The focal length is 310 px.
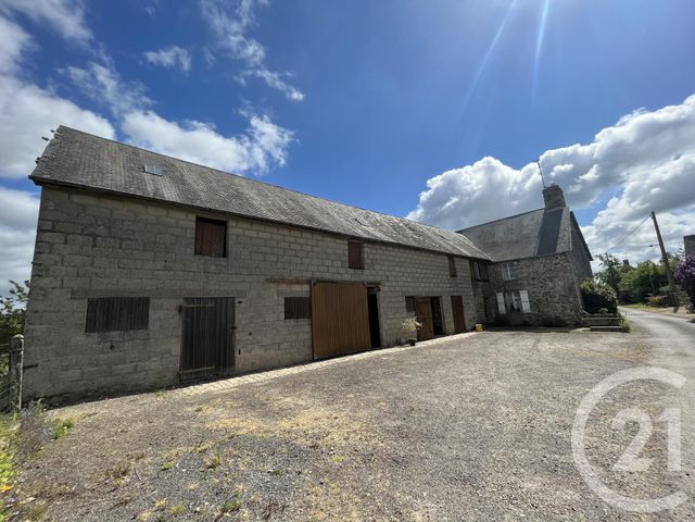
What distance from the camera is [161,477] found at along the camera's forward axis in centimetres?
320

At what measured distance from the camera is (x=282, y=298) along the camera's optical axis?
984cm

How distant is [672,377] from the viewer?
19.9 feet

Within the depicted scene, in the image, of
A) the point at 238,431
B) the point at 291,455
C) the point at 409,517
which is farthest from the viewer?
the point at 238,431

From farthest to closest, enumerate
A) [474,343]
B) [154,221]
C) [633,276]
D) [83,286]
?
[633,276] > [474,343] > [154,221] > [83,286]

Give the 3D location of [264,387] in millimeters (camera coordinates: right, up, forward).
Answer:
(-1879, -2862, 6926)

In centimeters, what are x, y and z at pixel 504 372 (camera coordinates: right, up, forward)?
(373, -265, 729)

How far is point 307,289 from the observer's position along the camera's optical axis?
10.6 meters

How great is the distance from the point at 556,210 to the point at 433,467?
22559 mm

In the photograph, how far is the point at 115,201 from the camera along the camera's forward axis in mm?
7285

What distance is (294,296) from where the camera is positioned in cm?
1019

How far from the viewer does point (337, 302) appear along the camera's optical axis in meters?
11.4

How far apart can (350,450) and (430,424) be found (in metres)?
1.34

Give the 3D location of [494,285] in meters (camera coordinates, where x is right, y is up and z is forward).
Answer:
(9.68, -1.61, 20.14)

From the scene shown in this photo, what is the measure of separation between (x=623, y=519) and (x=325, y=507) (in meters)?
2.34

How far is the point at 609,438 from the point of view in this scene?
3.65 meters

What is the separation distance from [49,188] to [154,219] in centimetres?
198

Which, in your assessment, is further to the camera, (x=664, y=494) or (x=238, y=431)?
(x=238, y=431)

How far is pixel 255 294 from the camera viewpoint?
30.2ft

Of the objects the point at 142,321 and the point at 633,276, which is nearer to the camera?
the point at 142,321

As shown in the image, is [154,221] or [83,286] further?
[154,221]

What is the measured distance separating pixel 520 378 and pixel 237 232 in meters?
8.25

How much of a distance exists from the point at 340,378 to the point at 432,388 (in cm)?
228
